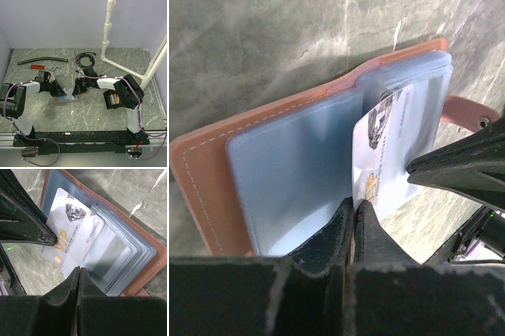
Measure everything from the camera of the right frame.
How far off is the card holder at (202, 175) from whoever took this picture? approximately 101 mm
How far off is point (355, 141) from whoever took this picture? approximately 116 mm
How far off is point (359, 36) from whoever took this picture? approximately 131 mm
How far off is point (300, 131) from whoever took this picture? approximately 116 mm
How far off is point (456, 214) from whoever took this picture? approximately 414 mm
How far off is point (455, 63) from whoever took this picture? approximately 201 mm
